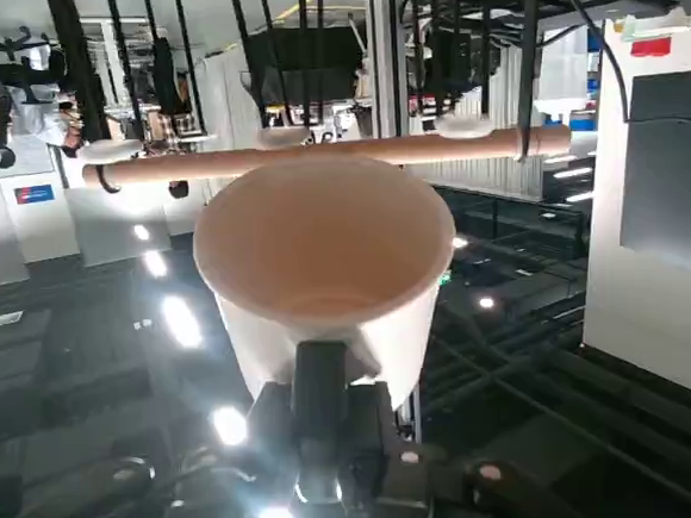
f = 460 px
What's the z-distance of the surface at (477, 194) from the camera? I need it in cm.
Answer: Close to 665.8 cm.
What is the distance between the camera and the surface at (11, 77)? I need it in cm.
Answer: That's 400.6 cm.
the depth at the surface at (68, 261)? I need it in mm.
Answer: I'd estimate 5899 mm.
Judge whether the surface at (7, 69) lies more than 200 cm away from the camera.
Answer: Yes.
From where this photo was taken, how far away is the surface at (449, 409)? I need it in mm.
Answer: 3923 mm, roughly.
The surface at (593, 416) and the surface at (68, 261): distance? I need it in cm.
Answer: Estimated: 609.7 cm.
